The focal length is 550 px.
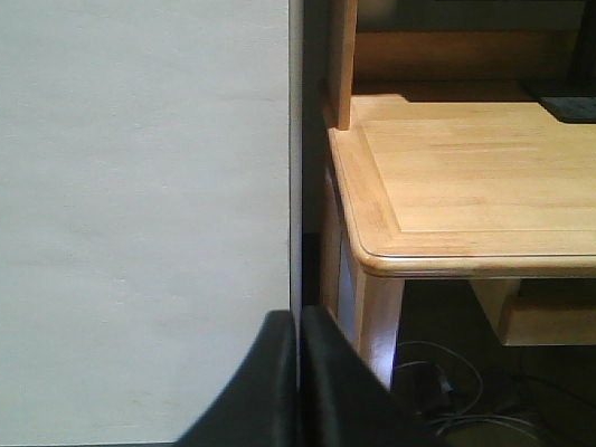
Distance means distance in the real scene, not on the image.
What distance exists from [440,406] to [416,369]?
0.117 metres

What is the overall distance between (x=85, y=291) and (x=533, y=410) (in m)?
0.997

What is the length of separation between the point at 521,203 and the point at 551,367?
0.967 meters

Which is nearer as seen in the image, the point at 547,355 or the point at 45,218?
the point at 45,218

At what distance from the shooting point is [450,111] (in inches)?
31.51

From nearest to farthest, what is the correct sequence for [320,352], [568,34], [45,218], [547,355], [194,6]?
[320,352] → [194,6] → [45,218] → [568,34] → [547,355]

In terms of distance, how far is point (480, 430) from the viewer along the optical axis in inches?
48.08

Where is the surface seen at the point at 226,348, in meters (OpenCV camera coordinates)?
(-0.118, 0.206, 0.921)

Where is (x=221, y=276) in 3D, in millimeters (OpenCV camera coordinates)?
(-116, 81, 848)

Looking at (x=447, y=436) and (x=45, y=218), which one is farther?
(x=447, y=436)

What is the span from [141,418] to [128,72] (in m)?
0.618

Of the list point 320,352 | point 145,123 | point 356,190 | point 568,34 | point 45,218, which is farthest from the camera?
point 568,34

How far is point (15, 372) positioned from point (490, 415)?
3.165ft

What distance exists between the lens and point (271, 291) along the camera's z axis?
865mm

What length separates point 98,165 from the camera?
746 mm

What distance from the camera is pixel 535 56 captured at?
905 millimetres

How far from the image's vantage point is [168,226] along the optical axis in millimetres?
798

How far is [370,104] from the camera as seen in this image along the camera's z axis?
82.6cm

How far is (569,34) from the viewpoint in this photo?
2.915ft

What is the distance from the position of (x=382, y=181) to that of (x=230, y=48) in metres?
0.249

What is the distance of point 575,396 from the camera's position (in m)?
1.301

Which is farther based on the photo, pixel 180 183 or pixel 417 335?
pixel 417 335

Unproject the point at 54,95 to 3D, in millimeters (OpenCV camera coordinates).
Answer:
(-305, -161, 693)
